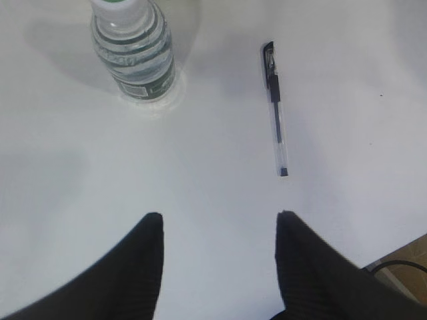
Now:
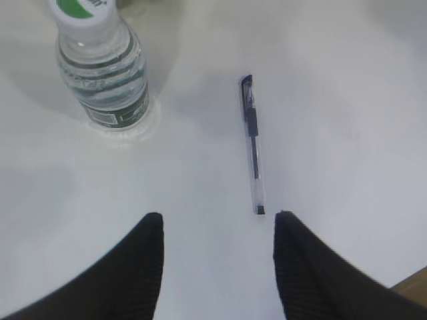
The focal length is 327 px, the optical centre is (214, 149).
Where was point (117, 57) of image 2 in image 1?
[145, 32]
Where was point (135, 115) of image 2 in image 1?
[163, 86]
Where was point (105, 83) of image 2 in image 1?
[136, 57]
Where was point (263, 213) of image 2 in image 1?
[286, 174]
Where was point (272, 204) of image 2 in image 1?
[296, 167]
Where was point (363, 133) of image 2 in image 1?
[387, 94]
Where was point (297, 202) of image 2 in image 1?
[319, 164]
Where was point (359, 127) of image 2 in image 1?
[384, 88]
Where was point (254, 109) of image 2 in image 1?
[276, 76]
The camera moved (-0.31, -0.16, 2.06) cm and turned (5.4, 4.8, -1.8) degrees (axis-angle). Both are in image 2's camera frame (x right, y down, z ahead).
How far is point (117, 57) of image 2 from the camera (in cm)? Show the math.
Match in image 1: (145, 32)
Lens distortion: small
With the camera's turn undone = (145, 32) rotated by (-5.4, -4.8, 1.8) degrees = (121, 61)
Shift in x = 121 − 117 = 4 px, too small to triangulate
Depth by eye ≈ 20.1 cm
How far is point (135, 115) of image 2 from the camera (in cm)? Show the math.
Match in image 1: (163, 86)
Lens distortion: small
With the camera's turn undone = (163, 86) rotated by (-5.4, -4.8, 1.8) degrees = (137, 115)
Shift in x = 137 − 135 = 2 px, too small to triangulate
Depth by eye ≈ 28.4 cm
